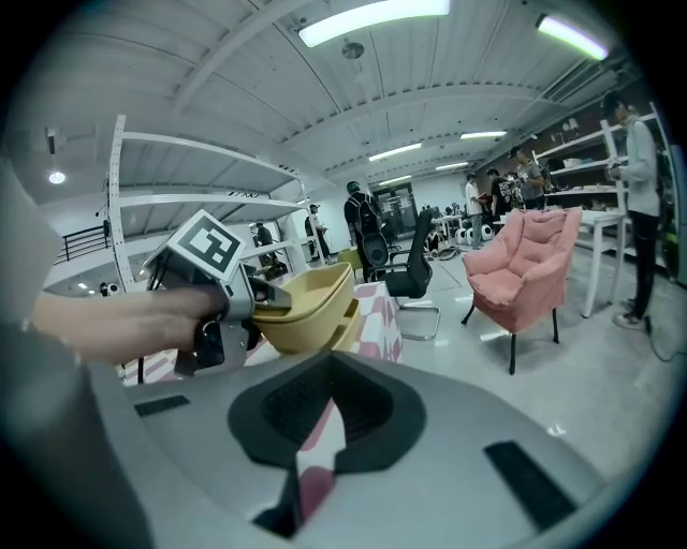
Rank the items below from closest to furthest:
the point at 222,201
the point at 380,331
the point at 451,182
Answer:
the point at 380,331, the point at 222,201, the point at 451,182

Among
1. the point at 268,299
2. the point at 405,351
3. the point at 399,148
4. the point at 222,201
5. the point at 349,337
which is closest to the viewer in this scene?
the point at 268,299

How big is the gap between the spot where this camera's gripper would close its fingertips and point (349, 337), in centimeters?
13.2

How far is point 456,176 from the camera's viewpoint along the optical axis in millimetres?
4129

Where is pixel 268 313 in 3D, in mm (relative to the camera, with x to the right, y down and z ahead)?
(-94, 56, 216)

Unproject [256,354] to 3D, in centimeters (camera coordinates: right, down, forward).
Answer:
(-15.9, 16.2, 28.6)

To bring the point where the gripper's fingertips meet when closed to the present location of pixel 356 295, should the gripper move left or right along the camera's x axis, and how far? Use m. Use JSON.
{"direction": "right", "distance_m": 0.067}

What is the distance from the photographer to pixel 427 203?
461.8 centimetres

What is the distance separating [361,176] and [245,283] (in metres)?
5.611

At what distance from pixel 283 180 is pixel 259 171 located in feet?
1.597

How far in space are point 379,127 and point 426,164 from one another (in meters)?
2.837

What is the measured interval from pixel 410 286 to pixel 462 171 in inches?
231.03

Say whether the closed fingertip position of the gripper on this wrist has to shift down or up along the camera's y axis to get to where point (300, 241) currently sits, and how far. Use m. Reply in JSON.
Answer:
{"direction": "up", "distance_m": 0.413}

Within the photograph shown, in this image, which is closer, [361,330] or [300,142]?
[361,330]

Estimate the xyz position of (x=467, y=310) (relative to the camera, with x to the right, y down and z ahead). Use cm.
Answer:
(128.0, 35.6, 129.8)

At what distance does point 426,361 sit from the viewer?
970 millimetres

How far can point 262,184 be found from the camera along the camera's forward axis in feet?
5.949

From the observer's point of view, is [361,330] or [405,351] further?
[405,351]

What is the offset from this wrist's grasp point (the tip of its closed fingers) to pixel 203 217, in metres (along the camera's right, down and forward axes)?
(-0.131, -0.112, 0.030)

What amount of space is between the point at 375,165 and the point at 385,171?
0.600 meters

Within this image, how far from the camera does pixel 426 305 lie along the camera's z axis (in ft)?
5.433

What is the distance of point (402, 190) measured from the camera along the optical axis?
467.6 cm

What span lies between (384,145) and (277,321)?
4670 millimetres

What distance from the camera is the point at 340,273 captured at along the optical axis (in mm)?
299

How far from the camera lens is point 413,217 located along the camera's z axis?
4786 millimetres

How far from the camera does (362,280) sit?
2.978 meters

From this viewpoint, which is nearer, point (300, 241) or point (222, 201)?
point (222, 201)
